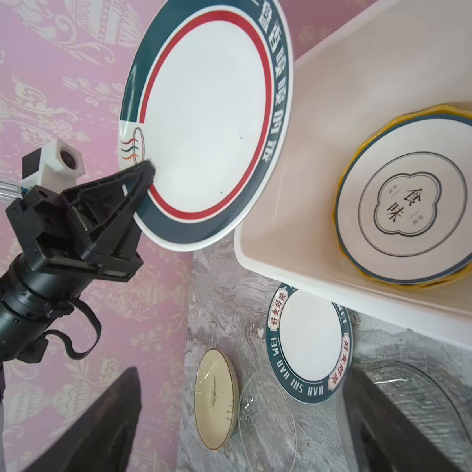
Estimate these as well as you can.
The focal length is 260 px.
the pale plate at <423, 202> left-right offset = right 8.0 in
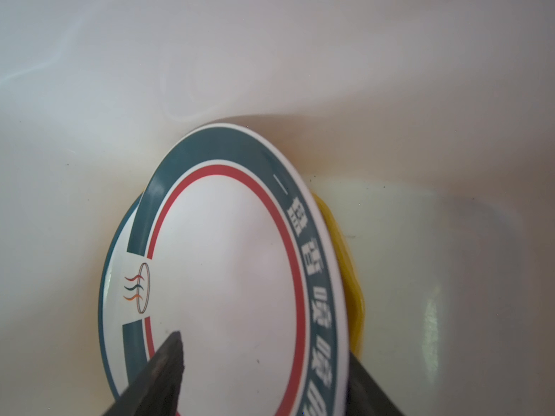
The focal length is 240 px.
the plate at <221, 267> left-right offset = left 0.7 in
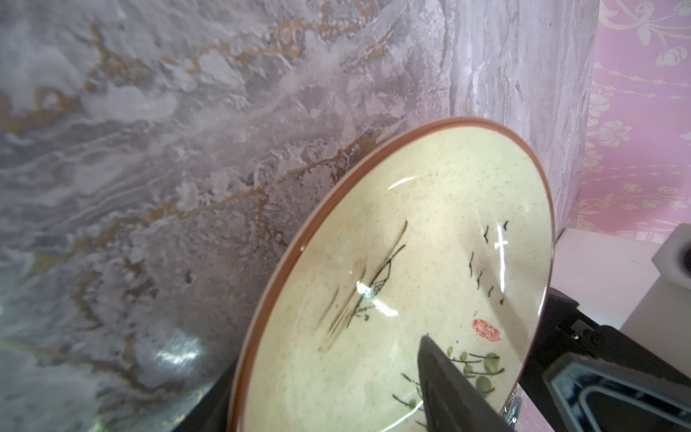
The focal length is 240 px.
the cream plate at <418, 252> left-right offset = right 1.6 in
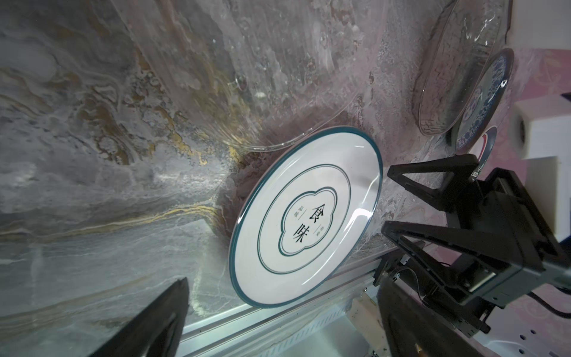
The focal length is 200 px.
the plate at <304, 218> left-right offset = right 0.8 in
